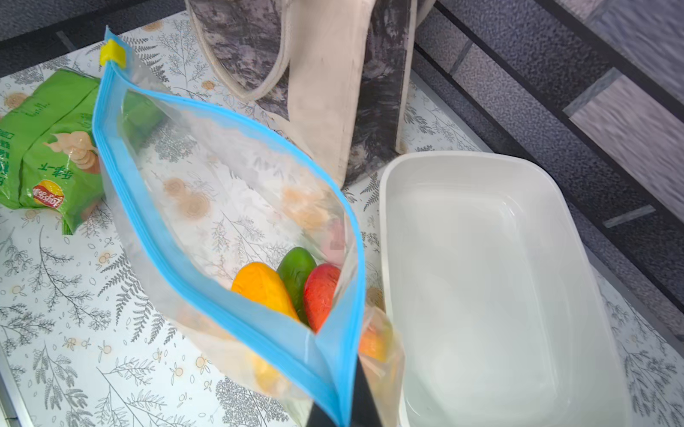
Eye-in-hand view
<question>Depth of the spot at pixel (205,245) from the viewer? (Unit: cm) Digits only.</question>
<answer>40.1</answer>
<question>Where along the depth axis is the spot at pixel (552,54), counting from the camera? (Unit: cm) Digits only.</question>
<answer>41.9</answer>
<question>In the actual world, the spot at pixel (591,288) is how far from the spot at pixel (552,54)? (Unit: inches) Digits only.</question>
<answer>12.3</answer>
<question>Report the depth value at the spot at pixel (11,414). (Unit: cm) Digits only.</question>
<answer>31.4</answer>
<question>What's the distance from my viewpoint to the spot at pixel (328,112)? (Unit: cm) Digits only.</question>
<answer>36.1</answer>
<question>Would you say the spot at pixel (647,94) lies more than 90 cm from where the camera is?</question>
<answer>no</answer>
